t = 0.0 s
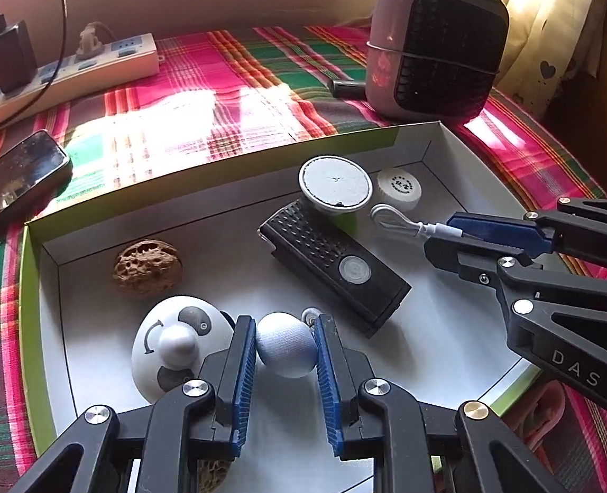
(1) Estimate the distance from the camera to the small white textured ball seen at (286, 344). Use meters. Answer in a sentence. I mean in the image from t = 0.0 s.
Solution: It's 0.105 m away.
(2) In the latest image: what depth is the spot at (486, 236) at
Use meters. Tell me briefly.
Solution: Roughly 0.147 m.
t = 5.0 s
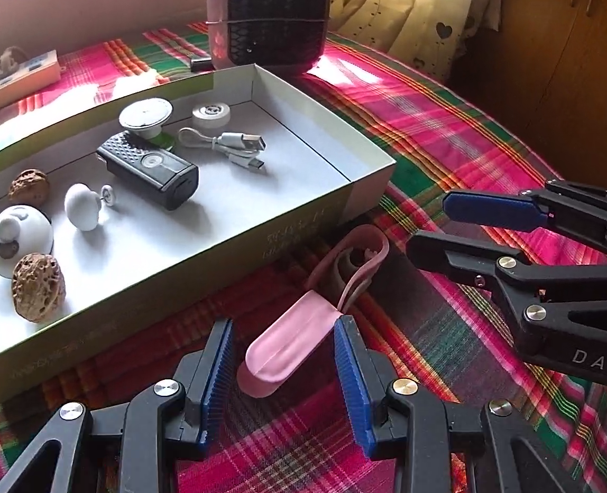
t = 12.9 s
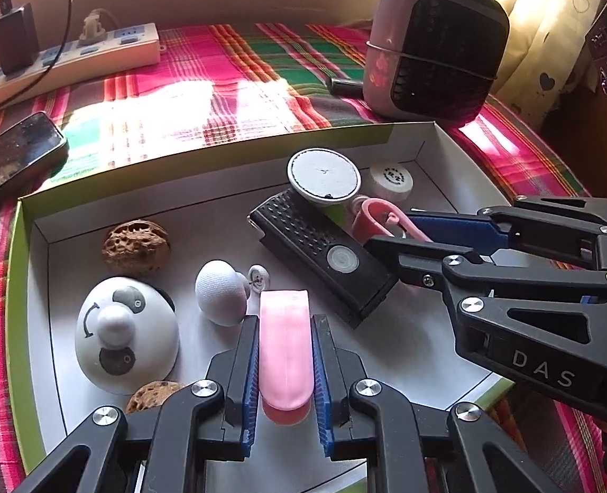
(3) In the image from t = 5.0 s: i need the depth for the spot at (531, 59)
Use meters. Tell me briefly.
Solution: Somewhere near 0.639 m.
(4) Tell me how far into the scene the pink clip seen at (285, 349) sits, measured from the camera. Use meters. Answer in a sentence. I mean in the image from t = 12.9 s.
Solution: The depth is 0.102 m.
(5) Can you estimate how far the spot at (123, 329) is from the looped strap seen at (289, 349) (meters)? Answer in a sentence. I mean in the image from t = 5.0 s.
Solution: I'd say 0.067 m.
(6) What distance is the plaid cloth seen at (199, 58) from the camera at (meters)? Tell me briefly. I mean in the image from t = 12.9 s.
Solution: Maybe 0.271 m.
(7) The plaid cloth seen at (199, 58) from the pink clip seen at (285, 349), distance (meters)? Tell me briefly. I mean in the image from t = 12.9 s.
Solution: Approximately 0.292 m.
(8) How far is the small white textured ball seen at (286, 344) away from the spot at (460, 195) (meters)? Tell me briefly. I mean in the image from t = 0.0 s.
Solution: roughly 0.152 m
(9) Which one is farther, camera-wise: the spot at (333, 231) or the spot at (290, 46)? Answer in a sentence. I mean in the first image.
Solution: The spot at (290, 46) is more distant.
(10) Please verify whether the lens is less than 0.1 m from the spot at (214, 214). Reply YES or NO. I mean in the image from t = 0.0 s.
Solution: NO
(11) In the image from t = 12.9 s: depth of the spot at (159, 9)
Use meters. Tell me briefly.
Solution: About 0.325 m.
